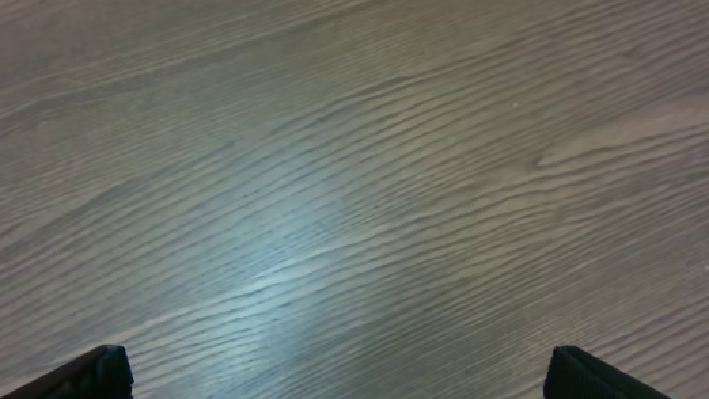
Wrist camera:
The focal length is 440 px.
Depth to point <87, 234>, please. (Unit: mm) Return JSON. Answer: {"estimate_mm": 357}
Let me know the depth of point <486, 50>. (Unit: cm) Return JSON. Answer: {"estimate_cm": 42.9}
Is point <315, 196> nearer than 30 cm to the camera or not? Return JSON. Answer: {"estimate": false}
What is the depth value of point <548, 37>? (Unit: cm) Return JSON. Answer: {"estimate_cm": 43.8}
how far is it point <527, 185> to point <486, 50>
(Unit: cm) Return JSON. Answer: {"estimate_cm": 13.5}
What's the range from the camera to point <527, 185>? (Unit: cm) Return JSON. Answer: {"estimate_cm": 40.0}
